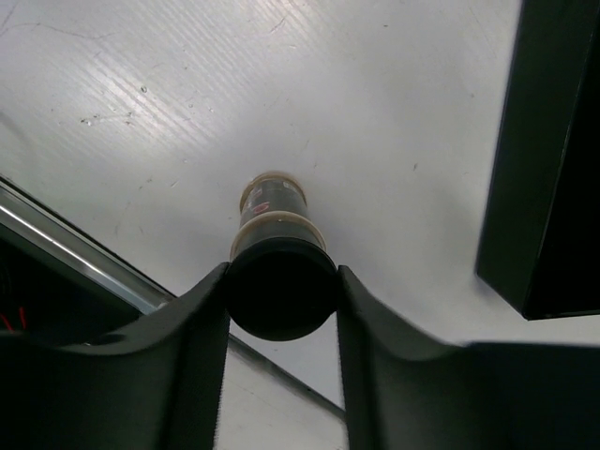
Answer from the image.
the point at (92, 288)–the black cap @ (279, 282) distance ... 15.6 centimeters.
viewer distance to the point at (92, 288) ... 22.2 centimeters.
the black cap @ (279, 282) camera depth ... 12.3 centimeters.
more distant of the point at (309, 423) / the point at (211, 99) ... The point at (309, 423).
